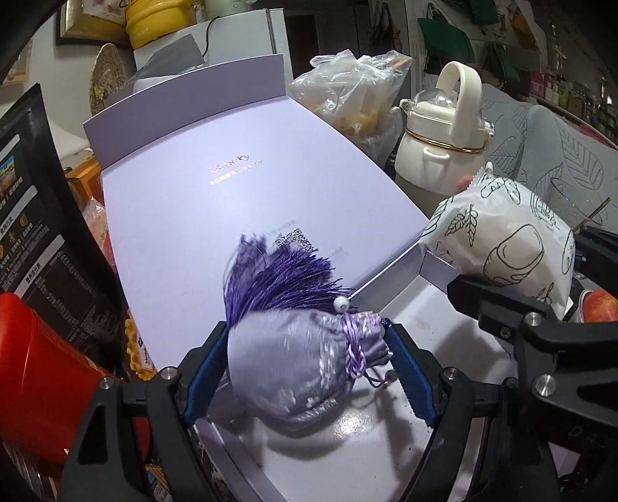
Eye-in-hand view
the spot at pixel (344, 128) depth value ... 24.7 centimetres
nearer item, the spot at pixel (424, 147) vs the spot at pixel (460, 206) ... The spot at pixel (460, 206)
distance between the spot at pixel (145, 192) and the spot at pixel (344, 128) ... 22.3 centimetres
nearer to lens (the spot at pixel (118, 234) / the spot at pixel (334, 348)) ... The spot at pixel (334, 348)
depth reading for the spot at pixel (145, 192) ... 14.7 centimetres
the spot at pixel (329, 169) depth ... 18.1 centimetres
